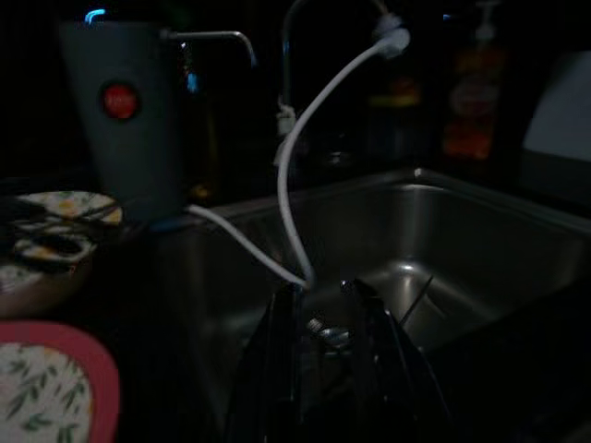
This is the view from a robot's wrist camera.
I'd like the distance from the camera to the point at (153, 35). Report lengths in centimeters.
about 42.9 centimeters
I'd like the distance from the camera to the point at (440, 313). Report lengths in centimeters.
about 65.4 centimeters
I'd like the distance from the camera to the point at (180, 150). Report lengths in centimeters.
about 51.5 centimeters
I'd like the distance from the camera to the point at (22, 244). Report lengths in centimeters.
about 30.6 centimeters
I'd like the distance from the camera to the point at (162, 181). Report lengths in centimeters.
about 49.4 centimeters
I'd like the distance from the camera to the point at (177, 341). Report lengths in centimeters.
about 28.4 centimeters
